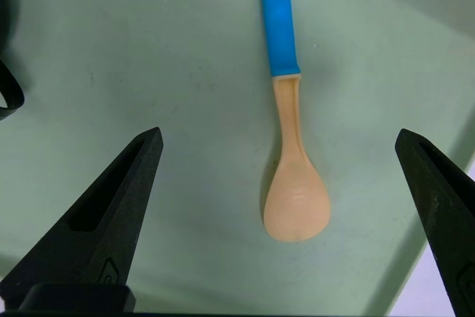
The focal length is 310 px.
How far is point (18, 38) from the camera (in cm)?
15.5
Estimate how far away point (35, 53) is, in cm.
15.7
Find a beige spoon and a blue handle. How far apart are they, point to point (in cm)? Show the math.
Beige spoon: at (298, 204), depth ≈ 17.6 cm
Blue handle: at (279, 17), depth ≈ 15.4 cm
Difference in the image plane ≈ 9.9 cm
Depth difference = 17.6 - 15.4 = 2.2 cm
Straight-line distance = √(difference in the image plane² + depth difference²) = √(9.9² + 2.2²) = 10.1 cm
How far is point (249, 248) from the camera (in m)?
0.193
